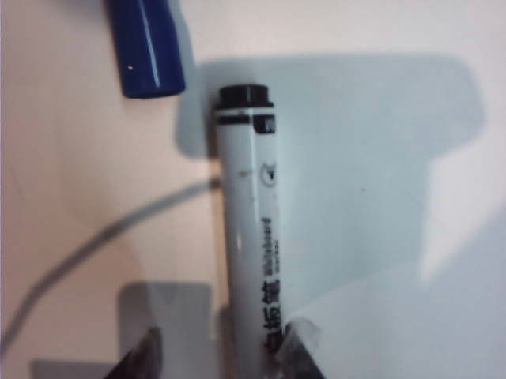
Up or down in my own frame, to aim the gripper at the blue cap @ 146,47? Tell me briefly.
The gripper should go up.
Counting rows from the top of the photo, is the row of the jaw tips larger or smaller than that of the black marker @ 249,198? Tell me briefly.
The row number is larger for the jaw tips.
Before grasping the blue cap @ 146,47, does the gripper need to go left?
Yes
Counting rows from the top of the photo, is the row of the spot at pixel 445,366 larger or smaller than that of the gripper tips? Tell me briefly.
The row number is larger for the spot at pixel 445,366.
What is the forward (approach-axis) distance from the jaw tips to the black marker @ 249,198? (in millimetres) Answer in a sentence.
Looking down the gripper's axis, the fingertips are behind the black marker @ 249,198 by 16 mm.
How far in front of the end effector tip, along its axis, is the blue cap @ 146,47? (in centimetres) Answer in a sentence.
The axial distance from the jaws to the blue cap @ 146,47 is 3.2 cm.
